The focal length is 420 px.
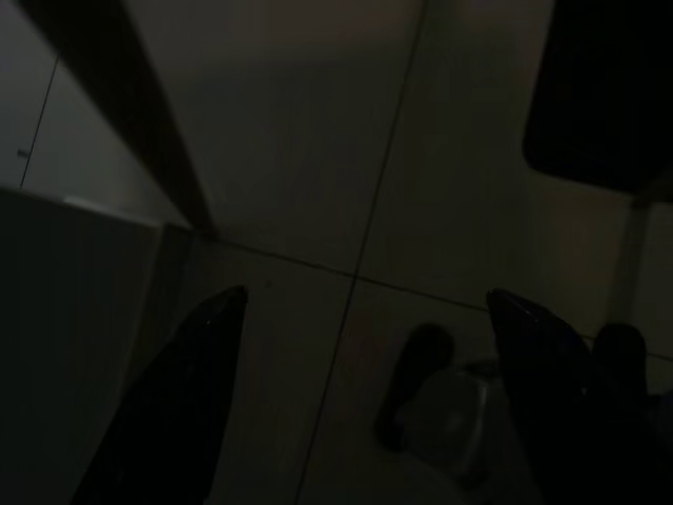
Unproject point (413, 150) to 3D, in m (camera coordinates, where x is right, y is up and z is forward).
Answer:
(0.116, 0.153, 0.631)

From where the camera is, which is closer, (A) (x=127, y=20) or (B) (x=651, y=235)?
(A) (x=127, y=20)

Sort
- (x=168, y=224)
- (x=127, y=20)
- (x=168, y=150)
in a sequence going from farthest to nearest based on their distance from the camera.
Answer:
(x=168, y=224) → (x=168, y=150) → (x=127, y=20)

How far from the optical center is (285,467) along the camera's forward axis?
0.61 meters

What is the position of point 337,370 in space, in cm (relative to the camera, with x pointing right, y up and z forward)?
(0.1, -17.1, 61.3)

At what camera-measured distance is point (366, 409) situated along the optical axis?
608 millimetres

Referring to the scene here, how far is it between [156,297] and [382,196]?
0.35 meters

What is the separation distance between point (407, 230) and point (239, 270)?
0.840ft

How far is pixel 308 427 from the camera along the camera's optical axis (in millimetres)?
610

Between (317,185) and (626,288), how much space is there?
0.47m

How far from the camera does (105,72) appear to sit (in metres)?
0.23

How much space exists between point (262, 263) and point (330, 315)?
0.415 ft

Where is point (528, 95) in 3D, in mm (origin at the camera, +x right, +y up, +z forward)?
(289, 238, 629)

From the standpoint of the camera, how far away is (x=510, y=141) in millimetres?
627

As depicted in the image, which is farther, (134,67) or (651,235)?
(651,235)

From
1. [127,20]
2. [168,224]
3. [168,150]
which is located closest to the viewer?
[127,20]

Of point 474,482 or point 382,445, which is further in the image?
point 382,445

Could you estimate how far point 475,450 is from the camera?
0.790 feet

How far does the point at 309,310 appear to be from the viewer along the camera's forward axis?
24.42 inches

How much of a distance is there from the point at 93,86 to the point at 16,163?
544mm

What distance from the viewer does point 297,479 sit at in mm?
607

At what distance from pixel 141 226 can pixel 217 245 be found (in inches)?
5.43

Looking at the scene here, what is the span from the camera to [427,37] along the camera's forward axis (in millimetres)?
638
